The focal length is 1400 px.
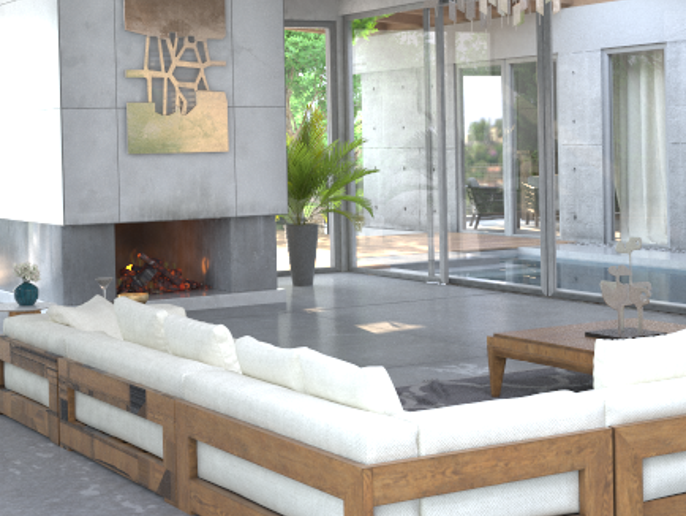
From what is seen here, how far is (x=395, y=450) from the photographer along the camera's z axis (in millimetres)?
4325

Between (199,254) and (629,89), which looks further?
(199,254)

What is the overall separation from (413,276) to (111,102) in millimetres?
3936

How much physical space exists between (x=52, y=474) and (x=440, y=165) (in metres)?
7.91

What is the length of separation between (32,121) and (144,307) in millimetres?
5930

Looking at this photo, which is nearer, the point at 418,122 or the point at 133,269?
the point at 133,269

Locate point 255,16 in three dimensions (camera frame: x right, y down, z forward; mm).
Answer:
(-759, -2085, 12024)

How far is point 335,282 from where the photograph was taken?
549 inches

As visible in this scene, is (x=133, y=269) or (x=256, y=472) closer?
(x=256, y=472)

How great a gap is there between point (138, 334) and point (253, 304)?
5.90m

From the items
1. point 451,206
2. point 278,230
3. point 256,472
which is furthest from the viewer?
point 278,230

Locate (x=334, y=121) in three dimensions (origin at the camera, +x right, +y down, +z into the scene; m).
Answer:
(-0.09, -1.46, 14.91)

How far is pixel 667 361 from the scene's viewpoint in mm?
5099

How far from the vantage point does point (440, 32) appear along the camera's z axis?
43.7 feet

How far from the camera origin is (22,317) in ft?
24.0

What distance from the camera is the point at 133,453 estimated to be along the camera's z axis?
5817mm

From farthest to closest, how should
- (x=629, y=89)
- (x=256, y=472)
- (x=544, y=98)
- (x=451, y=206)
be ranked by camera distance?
1. (x=451, y=206)
2. (x=544, y=98)
3. (x=629, y=89)
4. (x=256, y=472)

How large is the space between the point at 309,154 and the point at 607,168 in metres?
3.35

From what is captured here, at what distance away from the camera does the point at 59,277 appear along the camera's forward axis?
11501 mm

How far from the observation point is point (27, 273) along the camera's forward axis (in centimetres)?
767

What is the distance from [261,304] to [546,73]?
318 cm

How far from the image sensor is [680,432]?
488 centimetres

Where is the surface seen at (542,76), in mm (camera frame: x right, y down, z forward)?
(1746, -1581, 12165)
